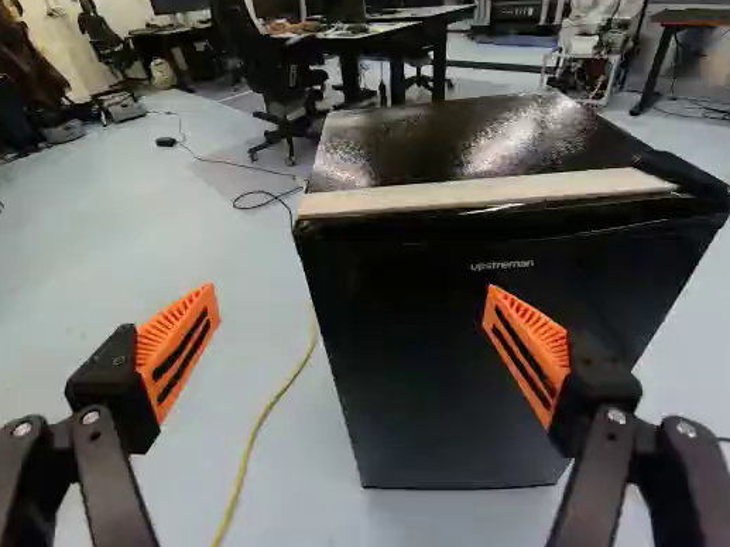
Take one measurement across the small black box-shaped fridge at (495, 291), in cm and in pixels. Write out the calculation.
Actual size ≈ 45.4 cm
Edge pixels: (312, 298), (684, 285)
Apparent size = √((684 - 312)² + (298 - 285)²) = 372 px
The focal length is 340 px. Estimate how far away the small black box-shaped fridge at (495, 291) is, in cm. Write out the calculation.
Distance from the camera = focal length · actual size / apparent size = 340 · 45.4 / 372 = 41.5 cm
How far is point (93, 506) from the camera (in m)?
0.081
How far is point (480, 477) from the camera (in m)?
0.754
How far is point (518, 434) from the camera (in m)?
0.630
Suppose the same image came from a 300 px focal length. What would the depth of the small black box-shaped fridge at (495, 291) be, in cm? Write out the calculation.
Distance from the camera = focal length · actual size / apparent size = 300 · 45.4 / 372 = 36.6 cm
